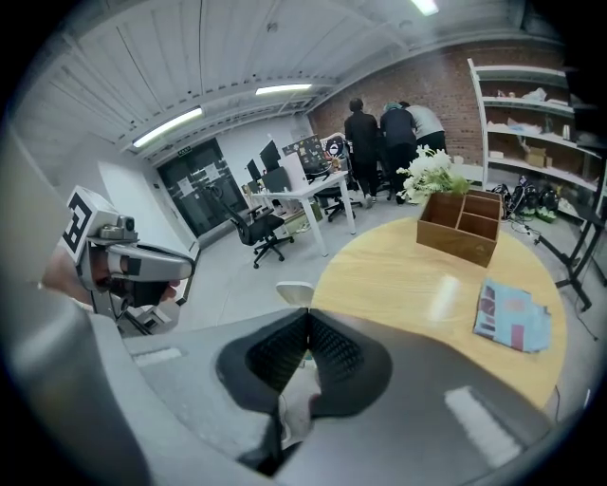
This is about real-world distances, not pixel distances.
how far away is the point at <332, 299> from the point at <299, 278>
It comes to 115.3cm.
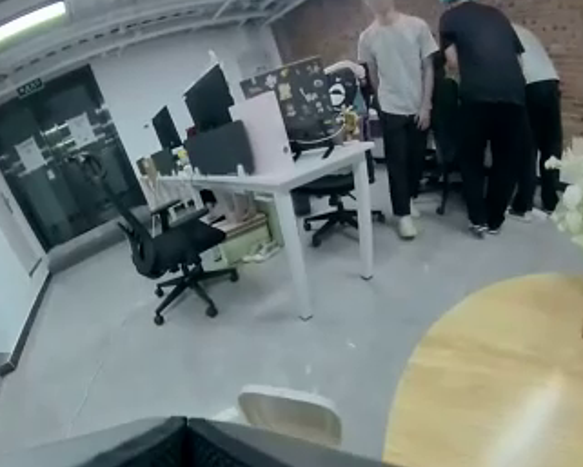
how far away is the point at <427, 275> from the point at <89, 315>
It comes to 248.4cm.
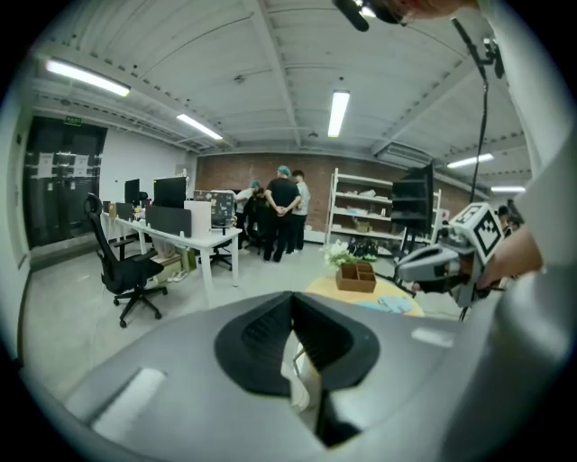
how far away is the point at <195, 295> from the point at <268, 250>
It comes to 138.9cm.
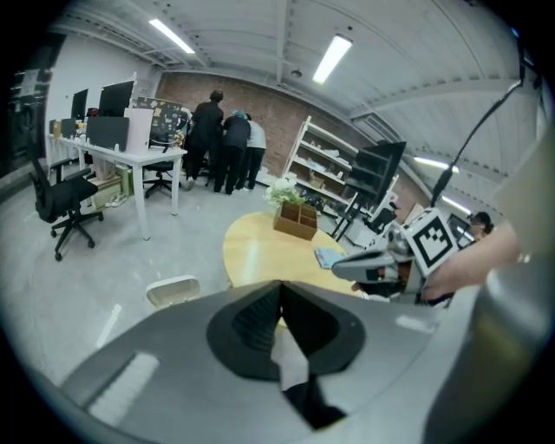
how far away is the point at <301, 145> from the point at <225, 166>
It comes to 199.9cm.
